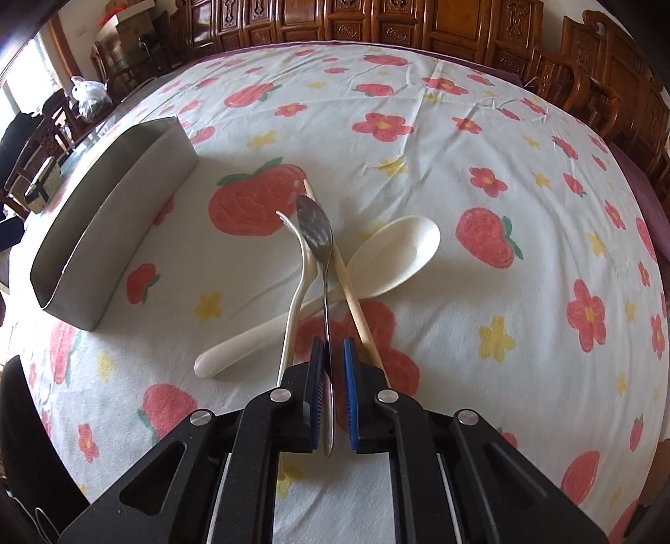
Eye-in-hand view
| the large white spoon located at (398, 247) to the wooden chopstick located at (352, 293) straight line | 3.6 cm |
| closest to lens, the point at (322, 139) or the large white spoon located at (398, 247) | the large white spoon located at (398, 247) |
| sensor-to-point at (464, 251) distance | 14.9 cm |
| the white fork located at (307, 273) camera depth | 14.0 cm |
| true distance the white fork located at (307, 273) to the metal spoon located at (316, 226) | 2.6 cm |
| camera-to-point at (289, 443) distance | 6.5 cm |
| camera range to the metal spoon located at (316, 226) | 13.5 cm |
